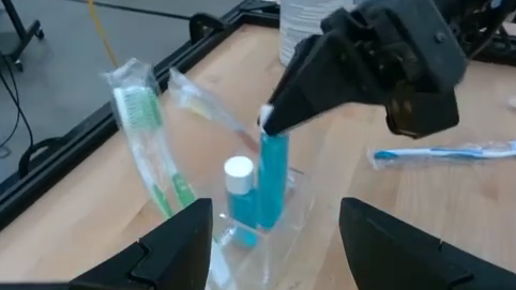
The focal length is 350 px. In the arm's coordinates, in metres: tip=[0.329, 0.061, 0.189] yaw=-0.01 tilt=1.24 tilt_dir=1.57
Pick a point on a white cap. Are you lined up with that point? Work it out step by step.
White cap: at (238, 167)
Where the gripper would land, going straight down: below the image
Error right in the image: about -0.016 m
Error up in the image: about 0.112 m
Image right, in the arm's axes = (cos(yaw), sin(yaw)) = (cos(-0.01), sin(-0.01)) = (1.000, -0.010)
Image up, in the arm's axes = (-sin(yaw), cos(yaw)) = (0.010, 1.000)
Move = error right * image right + error up * image up = -0.016 * (1.000, -0.010) + 0.112 * (0.010, 1.000) = (-0.015, 0.112) m
Target = tip + move = (0.329, 0.061) + (-0.015, 0.112) = (0.314, 0.173) m
Length of the move = sqrt((-0.015)^2 + 0.112^2) = 0.113 m
Lined up (within 0.02 m)? 0.113 >= 0.02, so no
